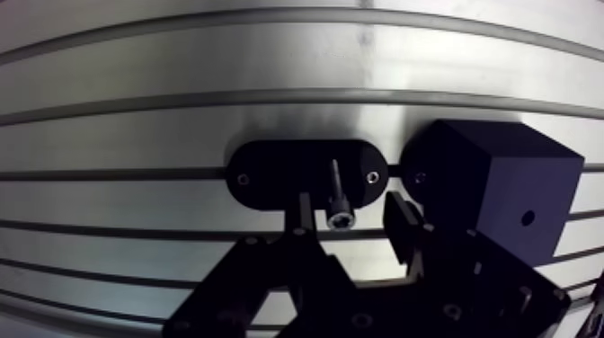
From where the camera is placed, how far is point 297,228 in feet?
0.464

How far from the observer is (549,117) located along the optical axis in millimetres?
208

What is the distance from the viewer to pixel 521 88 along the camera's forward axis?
200mm

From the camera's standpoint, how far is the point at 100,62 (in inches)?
7.72

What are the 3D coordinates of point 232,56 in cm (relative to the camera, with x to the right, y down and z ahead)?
(-3.4, -7.0, 19.7)

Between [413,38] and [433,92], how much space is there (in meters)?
0.039

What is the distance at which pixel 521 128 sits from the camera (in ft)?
0.645

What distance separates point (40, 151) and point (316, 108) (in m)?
0.214

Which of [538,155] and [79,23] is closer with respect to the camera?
[538,155]

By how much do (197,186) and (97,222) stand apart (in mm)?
96

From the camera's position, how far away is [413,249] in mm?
132

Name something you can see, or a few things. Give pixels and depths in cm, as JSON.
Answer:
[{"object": "black oval holder", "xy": [270, 175], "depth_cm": 21.5}, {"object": "steel socket-head bolt", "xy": [338, 200], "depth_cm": 18.4}]

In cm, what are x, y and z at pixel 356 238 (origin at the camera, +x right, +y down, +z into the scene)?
(5.0, 4.9, 24.8)

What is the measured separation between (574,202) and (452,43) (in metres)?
0.200

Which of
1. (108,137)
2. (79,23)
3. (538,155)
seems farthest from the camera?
(108,137)

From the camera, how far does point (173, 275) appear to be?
0.861ft

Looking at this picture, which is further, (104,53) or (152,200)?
(152,200)

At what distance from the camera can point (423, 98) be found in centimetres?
21.2
